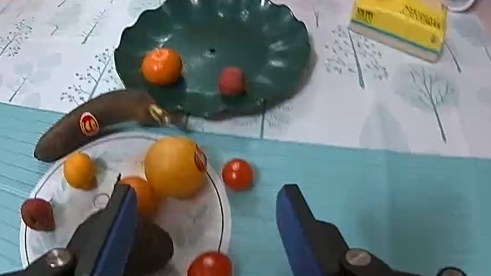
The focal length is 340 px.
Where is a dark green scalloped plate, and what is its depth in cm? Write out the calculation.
Location: (231, 28)
Edges: (114, 59), (310, 49)
Size in pixels = √((310 − 114)² + (59 − 49)²) = 196 px
Actual size ≈ 23.8 cm
Distance = focal length × actual size / size in pixels = 340 × 23.8 / 196 = 41.3 cm
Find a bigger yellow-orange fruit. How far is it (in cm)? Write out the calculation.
Location: (175, 163)
Edges: (143, 164), (205, 169)
Size in pixels = √((205 − 143)² + (169 − 164)²) = 62 px
Actual size ≈ 5.3 cm
Distance = focal length × actual size / size in pixels = 340 × 5.3 / 62 = 29.1 cm
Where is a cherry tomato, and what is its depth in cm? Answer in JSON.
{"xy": [209, 274], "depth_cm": 22.6}
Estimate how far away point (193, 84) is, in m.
0.392
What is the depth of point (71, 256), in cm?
7.6
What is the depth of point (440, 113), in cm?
33.1
